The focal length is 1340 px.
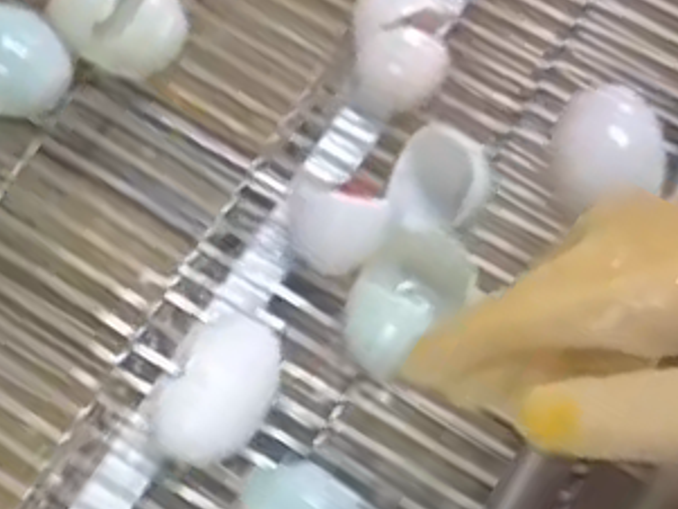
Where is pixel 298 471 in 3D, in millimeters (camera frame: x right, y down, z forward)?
(-16, 82, 510)

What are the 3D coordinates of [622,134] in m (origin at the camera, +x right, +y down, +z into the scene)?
(0.113, -0.049, 0.564)

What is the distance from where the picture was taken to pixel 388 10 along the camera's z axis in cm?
56.4

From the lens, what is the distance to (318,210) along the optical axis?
0.530 metres

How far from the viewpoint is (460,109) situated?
58.9 centimetres

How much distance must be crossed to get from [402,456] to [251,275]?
9.3 cm

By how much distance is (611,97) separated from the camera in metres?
0.558

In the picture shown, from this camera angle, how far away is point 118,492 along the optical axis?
0.507 m

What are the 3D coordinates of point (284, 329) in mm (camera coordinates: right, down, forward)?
(-22, 30, 540)

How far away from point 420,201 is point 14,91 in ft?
0.565

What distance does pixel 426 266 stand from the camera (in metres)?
0.541

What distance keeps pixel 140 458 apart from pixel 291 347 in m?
0.075

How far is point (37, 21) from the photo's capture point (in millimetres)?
541

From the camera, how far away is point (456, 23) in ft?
1.990

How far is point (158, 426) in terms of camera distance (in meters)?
0.488
